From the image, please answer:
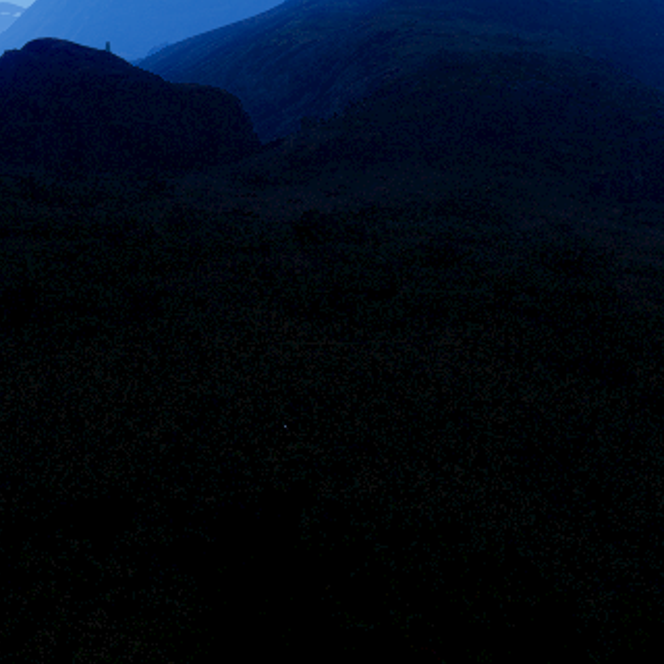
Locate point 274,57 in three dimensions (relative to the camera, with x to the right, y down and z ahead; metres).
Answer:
(-4.42, -21.15, 48.76)

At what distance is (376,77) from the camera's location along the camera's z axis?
3300 cm

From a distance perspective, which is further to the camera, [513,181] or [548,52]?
[548,52]

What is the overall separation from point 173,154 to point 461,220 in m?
12.7

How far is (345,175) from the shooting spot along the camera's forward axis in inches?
883

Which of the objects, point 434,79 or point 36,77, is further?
point 434,79

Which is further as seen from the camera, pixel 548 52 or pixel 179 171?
pixel 548 52

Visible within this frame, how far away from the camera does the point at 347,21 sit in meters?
56.5

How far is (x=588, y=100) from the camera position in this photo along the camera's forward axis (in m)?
30.3

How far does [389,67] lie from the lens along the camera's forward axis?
34.6 metres

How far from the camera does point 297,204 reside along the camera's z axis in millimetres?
17468

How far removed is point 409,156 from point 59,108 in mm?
13364

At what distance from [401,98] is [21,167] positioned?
16.3 m

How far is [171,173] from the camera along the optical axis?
73.8ft

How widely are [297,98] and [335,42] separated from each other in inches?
232

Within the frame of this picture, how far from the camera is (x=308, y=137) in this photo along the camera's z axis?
25.6 metres

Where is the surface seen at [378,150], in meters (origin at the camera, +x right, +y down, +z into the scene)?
(1.76, -6.87, 24.55)

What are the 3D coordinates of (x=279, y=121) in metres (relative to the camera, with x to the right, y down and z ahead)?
(-3.55, -14.02, 42.78)

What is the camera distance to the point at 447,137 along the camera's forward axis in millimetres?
25815

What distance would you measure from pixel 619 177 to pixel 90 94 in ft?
65.4

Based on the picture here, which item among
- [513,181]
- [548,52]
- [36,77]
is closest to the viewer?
[513,181]

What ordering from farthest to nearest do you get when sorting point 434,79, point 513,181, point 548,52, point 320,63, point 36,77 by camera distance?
point 320,63 → point 548,52 → point 434,79 → point 36,77 → point 513,181

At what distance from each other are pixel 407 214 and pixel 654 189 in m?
13.7
